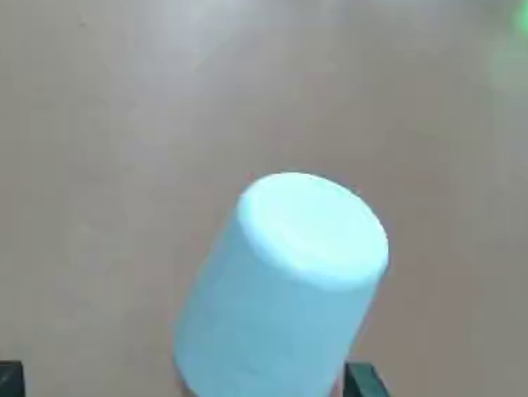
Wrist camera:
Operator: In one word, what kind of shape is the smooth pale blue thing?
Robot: Cylinder
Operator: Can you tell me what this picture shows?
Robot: A smooth, pale blue, cylinder-like object, possibly an upside-down cup, sits on a plain greyish-brown surface, with dark gripper tips at the bottom edge.
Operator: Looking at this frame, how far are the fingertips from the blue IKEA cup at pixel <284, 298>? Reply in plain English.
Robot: Roughly 4.8 cm.
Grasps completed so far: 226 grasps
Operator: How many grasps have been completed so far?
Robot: 226 grasps
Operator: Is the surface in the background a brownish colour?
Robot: Yes, the surface is a dull greyish brown.
